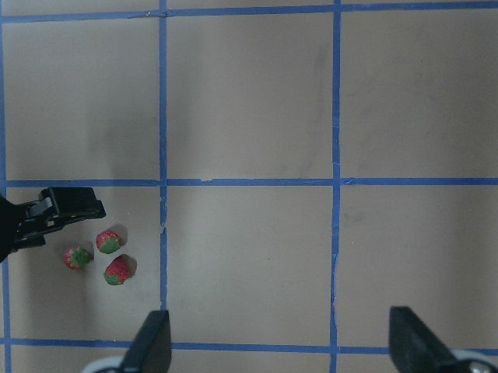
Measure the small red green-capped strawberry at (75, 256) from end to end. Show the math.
Physical size ≈ 3.2 cm
Edge pixels: (67, 248), (84, 265)
Size in the image = √((84 − 67)² + (265 − 248)²) = 24 px
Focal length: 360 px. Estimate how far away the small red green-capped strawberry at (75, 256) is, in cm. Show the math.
Distance = focal length × physical size / size in the image = 360 × 3.2 / 24 = 48.0 cm
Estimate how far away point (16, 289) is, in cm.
53.3
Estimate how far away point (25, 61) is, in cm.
51.7
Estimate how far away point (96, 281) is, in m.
0.526
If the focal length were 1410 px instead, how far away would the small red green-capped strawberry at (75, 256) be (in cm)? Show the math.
Distance = focal length × physical size / size in the image = 1410 × 3.2 / 24 = 188.0 cm
